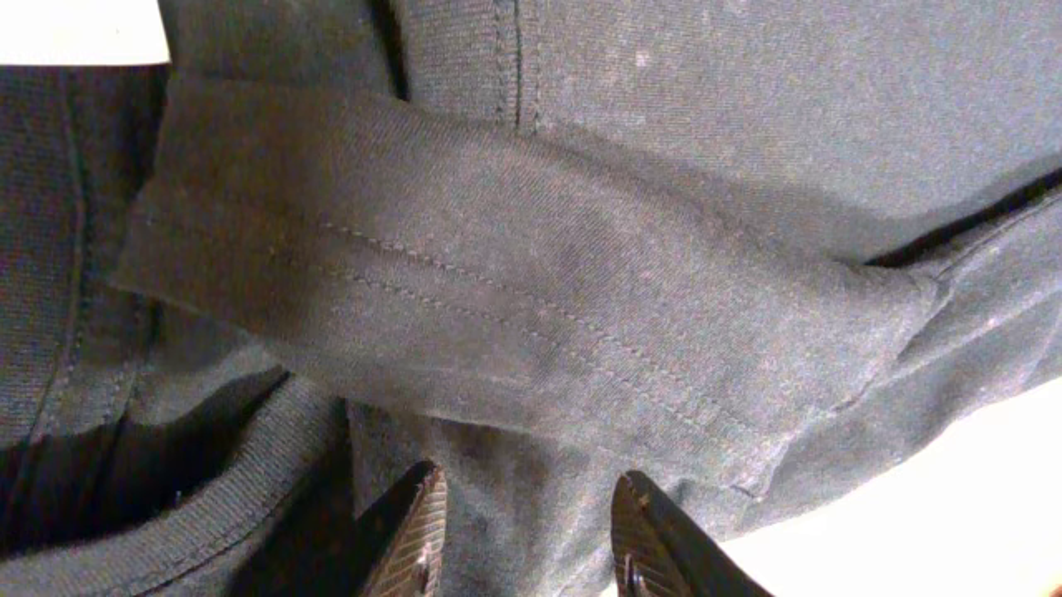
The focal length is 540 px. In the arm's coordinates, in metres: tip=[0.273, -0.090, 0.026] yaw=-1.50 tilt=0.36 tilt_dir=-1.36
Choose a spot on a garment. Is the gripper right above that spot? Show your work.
Garment: at (769, 188)
Spot straight below the gripper: (492, 420)
Offset right in the picture: about 0.079 m
Offset up in the picture: about 0.042 m
Picture right, in the arm's axes = (cos(yaw), sin(yaw)) = (cos(-1.50), sin(-1.50)) = (0.071, -0.997)
Picture up, in the arm's axes = (-sin(yaw), cos(yaw)) = (0.997, 0.071)
Move = offset right * picture right + offset up * picture up = 0.079 * (0.071, -0.997) + 0.042 * (0.997, 0.071) = (0.047, -0.076) m
Goal = tip + move = (0.273, -0.090) + (0.047, -0.076) = (0.320, -0.166) m
Length of the move = sqrt(0.047^2 + (-0.076)^2) = 0.089 m
Lined up (within 0.02 m)? 0.089 >= 0.02, so no
